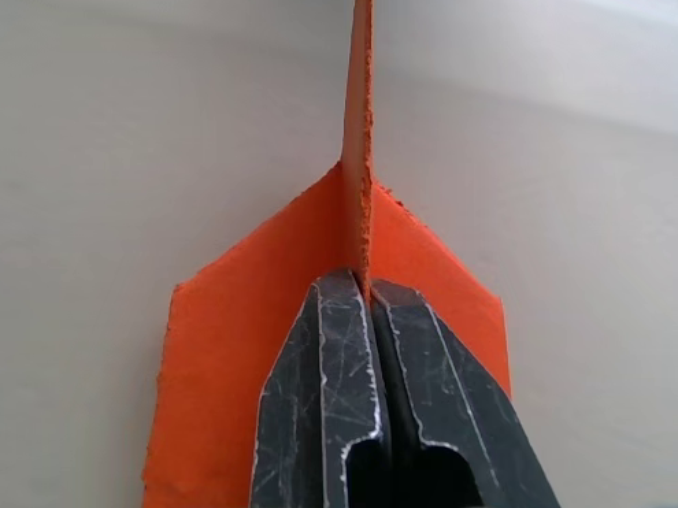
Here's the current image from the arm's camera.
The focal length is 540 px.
[request] I need to know: is the spot at (x=140, y=297) nearer the camera than the spot at (x=184, y=0) is? Return a boolean.
[reply] True
[request] Tell me the distance from the viewpoint to the spot at (x=171, y=96).
[reply] About 0.129 m
[request] How far off is the spot at (x=212, y=371) from whoever took this picture?
[reply] About 0.104 m
[request] Looking at this photo, what's the depth of the spot at (x=459, y=369)?
[reply] About 0.068 m
[request] Between the spot at (x=212, y=371) and the spot at (x=459, y=369), what's the distance?
[reply] About 0.053 m
